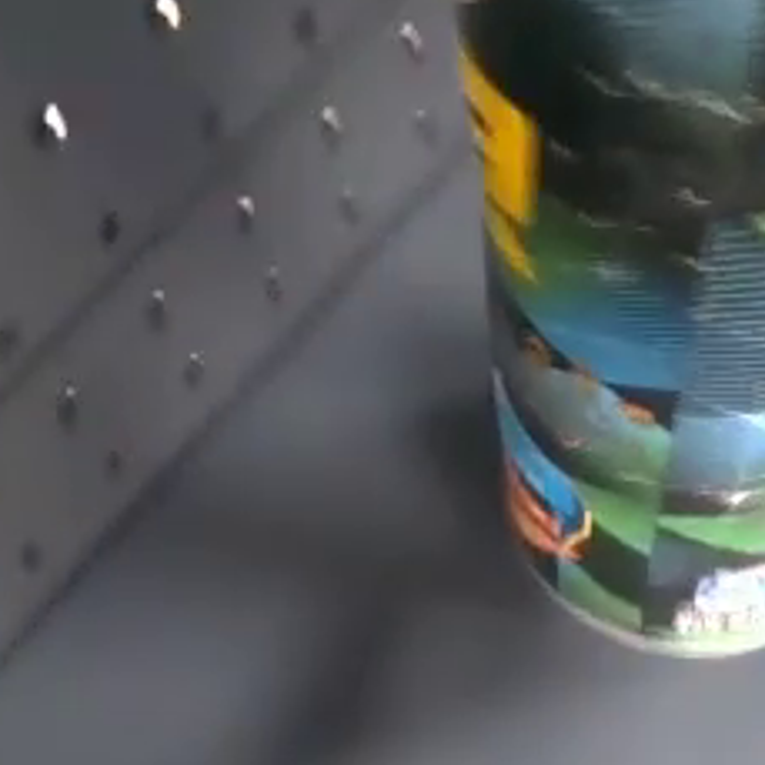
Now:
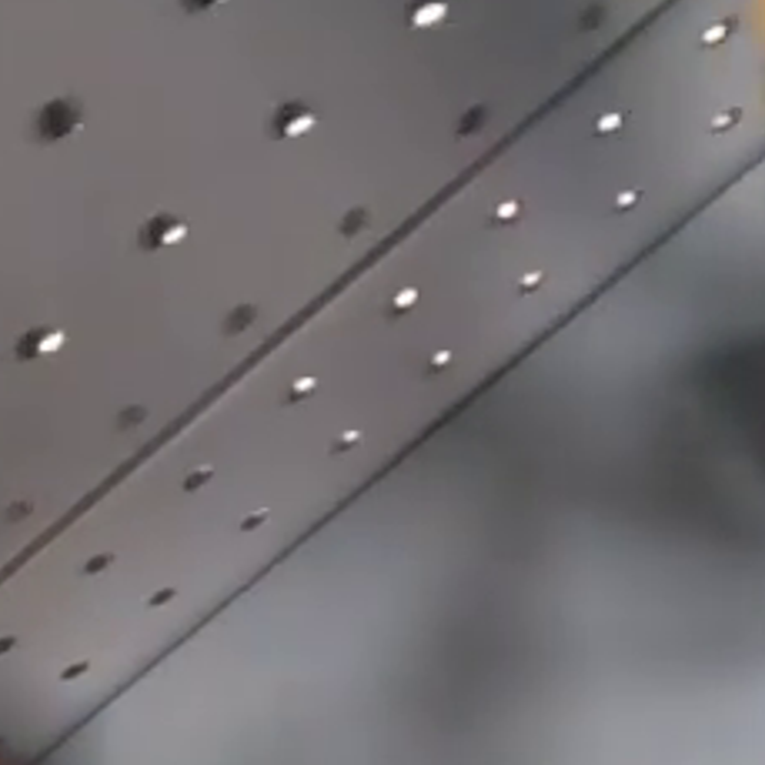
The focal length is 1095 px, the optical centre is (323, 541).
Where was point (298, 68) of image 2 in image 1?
[44, 76]
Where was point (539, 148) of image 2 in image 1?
[271, 150]
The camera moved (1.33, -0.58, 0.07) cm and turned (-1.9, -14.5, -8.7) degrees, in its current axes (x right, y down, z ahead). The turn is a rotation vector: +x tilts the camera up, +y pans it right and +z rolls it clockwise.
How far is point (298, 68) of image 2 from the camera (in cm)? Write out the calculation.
Match in image 1: (44, 76)
Lens distortion: small
Without the rotation = (44, 76) rotated by (1.9, 14.5, 8.7) degrees = (399, 28)
Parallax in x = 399 − 298 = 101 px
Pixels from centre = 399 − 323 = 76 px
Depth = (focal length × move right − pixels from centre × move ahead) / parallax = (1095 × 1.33 − 76 × 0.07) / 101 = (1456.35 − 5.32) / 101 = 1451.03 / 101 = 14.4 cm
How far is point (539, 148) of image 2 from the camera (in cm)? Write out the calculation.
Match in image 1: (271, 150)
Lens distortion: small
Without the rotation = (271, 150) rotated by (1.9, 14.5, 8.7) degrees = (617, 115)
Parallax in x = 617 − 539 = 78 px
Pixels from centre = 617 − 323 = 294 px
Depth = (focal length × move right − pixels from centre × move ahead) / parallax = (1095 × 1.33 − 294 × 0.07) / 78 = (1456.35 − 20.58) / 78 = 1435.77 / 78 = 18.4 cm
